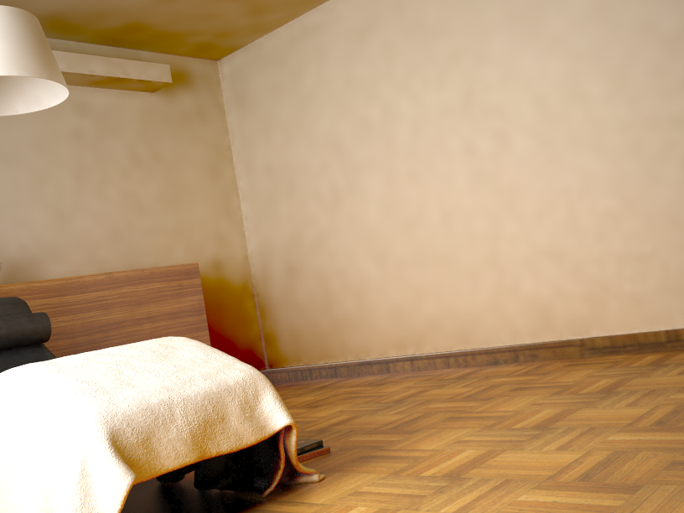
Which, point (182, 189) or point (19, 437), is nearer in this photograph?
point (19, 437)

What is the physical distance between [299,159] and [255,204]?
573 millimetres

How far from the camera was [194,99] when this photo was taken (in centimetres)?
545

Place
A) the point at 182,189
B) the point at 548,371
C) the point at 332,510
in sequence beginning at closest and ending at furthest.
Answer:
the point at 332,510 < the point at 548,371 < the point at 182,189

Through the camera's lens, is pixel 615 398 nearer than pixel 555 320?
Yes

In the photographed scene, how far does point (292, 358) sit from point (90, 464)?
3.52 m

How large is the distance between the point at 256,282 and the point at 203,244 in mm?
516

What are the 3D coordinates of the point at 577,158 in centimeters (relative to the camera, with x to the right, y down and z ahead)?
(122, -51, 377)

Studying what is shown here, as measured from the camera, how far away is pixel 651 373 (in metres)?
3.07

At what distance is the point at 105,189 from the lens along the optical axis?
15.8ft

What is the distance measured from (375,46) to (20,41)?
262cm

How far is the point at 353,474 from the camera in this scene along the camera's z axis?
2.35m

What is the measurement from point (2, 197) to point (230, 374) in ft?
9.00

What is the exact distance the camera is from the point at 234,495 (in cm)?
237

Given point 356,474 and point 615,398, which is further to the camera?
point 615,398

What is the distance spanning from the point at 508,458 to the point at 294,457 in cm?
62

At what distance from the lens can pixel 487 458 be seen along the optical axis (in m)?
2.24

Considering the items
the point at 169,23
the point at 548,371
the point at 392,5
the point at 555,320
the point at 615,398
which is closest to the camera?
the point at 615,398

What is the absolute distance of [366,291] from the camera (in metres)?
4.83

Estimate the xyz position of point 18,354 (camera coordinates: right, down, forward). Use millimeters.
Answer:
(-1330, 400, 3117)

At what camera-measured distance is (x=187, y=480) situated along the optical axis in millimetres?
2718

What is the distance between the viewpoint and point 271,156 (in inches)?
210

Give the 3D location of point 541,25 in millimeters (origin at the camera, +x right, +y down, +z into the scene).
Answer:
(1061, -1229, 3834)
